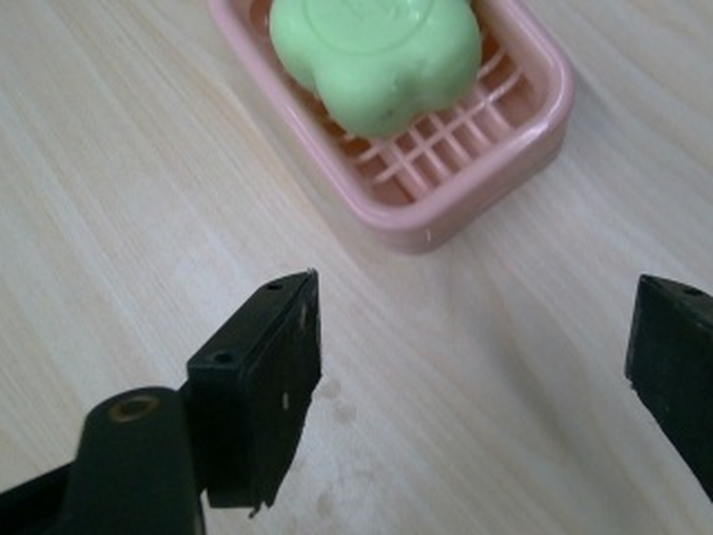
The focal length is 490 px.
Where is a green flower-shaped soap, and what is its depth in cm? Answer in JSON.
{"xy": [384, 54], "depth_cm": 13.7}
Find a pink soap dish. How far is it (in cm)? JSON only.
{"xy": [415, 181], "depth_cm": 17.0}
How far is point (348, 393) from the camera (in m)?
0.177
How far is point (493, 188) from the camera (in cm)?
16.3
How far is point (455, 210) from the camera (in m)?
0.156
